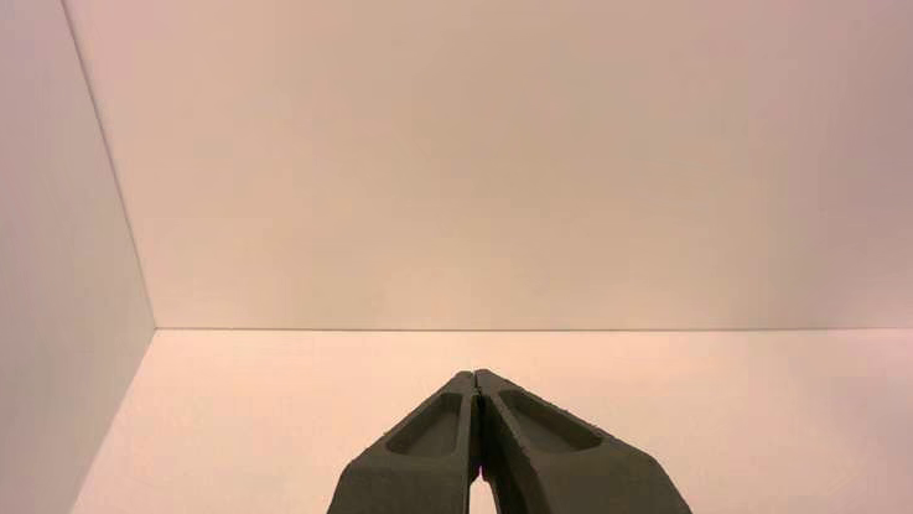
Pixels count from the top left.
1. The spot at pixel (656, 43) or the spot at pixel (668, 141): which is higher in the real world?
The spot at pixel (656, 43)
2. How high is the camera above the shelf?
Around 48.6 cm
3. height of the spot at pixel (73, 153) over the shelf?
Around 25.1 cm
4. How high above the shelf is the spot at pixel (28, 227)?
Around 23.1 cm
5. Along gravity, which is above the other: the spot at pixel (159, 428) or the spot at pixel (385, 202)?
The spot at pixel (385, 202)
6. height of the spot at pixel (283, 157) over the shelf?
Around 23.0 cm
